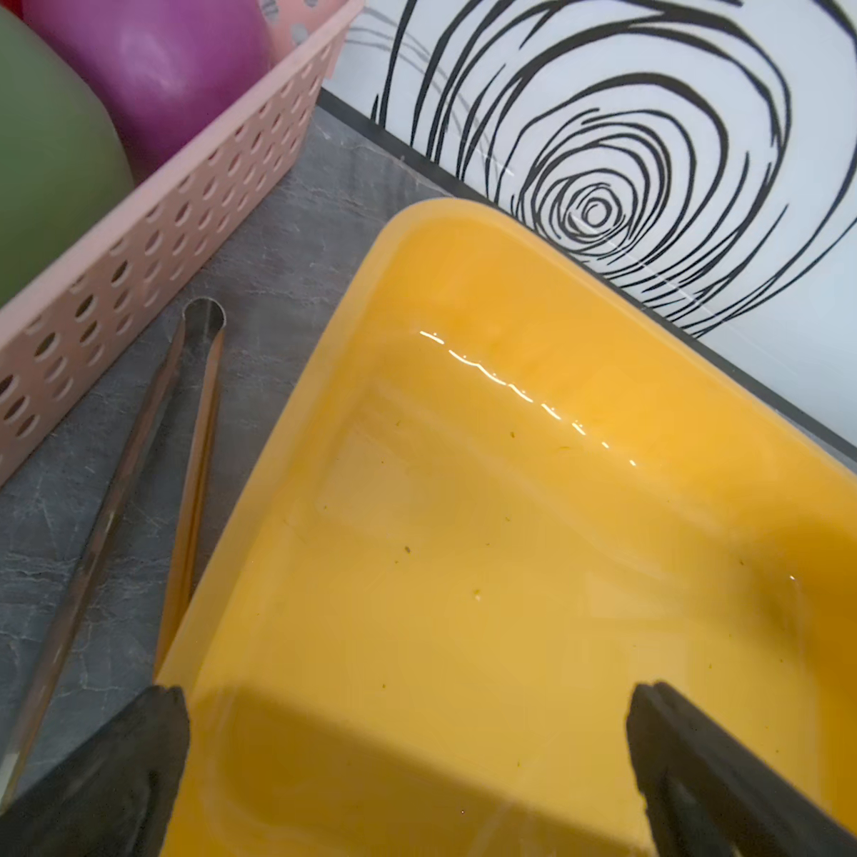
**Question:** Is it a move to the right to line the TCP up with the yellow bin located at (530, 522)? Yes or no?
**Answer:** yes

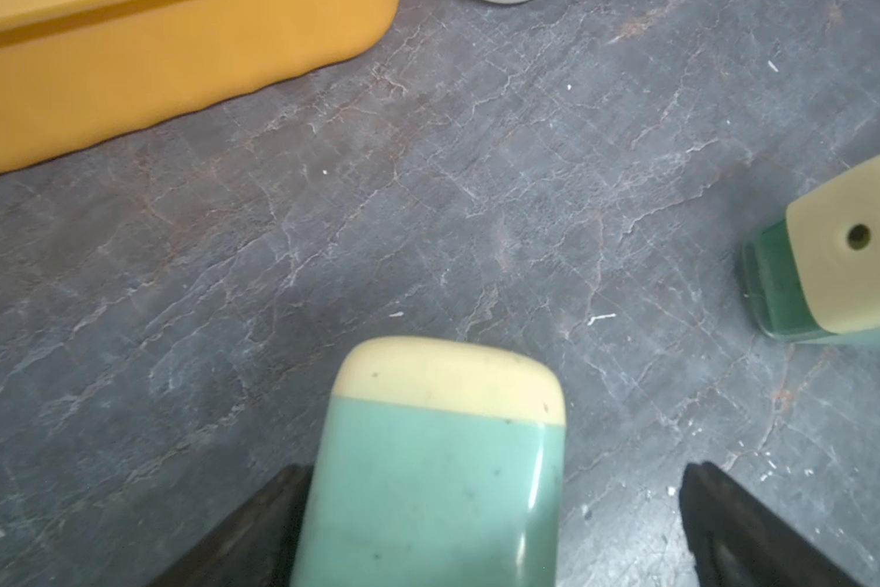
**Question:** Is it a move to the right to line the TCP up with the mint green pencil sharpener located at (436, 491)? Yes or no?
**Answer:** no

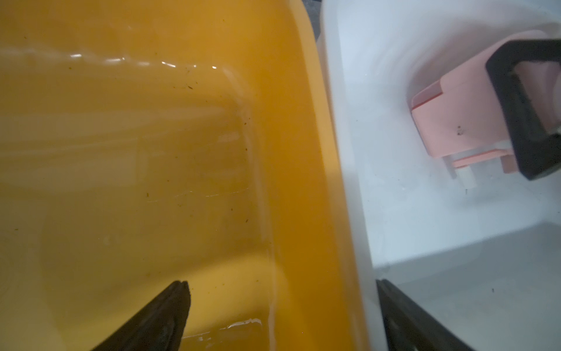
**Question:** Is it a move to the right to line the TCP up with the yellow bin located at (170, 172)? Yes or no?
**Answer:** no

